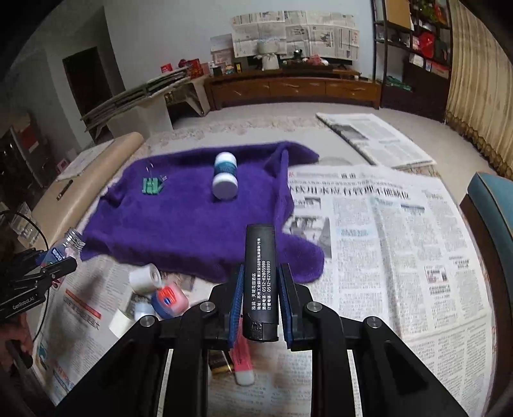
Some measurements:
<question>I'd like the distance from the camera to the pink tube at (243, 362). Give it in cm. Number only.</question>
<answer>13.8</answer>
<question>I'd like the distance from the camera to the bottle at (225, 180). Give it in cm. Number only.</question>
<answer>25.7</answer>
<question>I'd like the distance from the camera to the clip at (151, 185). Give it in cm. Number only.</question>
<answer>31.9</answer>
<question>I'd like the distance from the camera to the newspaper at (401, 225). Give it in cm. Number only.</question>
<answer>21.6</answer>
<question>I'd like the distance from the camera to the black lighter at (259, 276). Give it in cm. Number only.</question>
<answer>10.6</answer>
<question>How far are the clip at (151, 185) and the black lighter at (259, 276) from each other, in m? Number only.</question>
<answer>0.307</answer>
